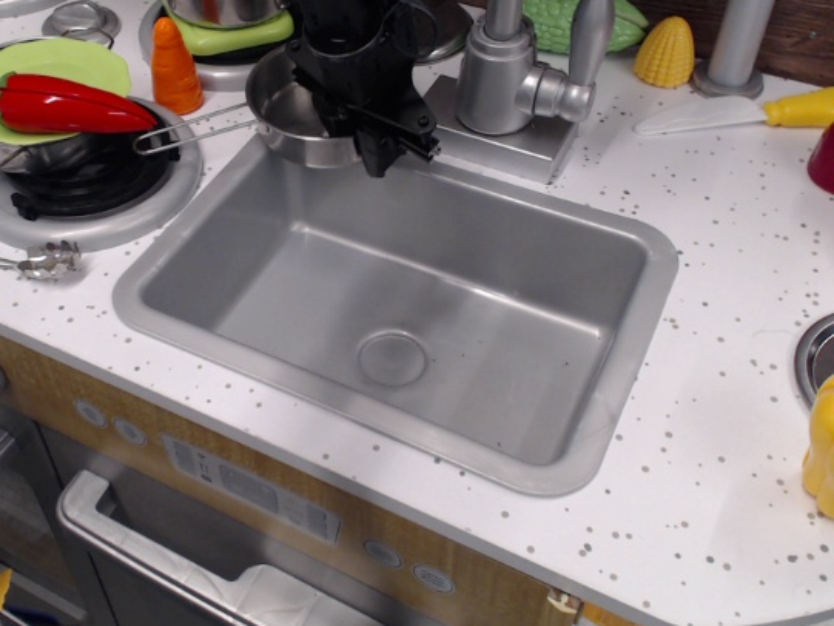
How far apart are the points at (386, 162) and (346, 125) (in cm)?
3.6
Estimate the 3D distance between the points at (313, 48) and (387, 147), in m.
0.079
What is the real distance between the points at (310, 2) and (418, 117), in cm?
8.4
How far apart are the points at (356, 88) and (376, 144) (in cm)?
3.8
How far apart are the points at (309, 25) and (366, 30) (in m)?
0.027
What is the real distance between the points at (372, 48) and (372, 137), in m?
0.061
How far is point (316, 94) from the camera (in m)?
0.514
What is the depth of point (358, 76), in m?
0.466
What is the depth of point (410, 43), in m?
0.488
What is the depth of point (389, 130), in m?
0.497
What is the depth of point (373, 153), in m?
0.514
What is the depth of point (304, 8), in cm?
43.6
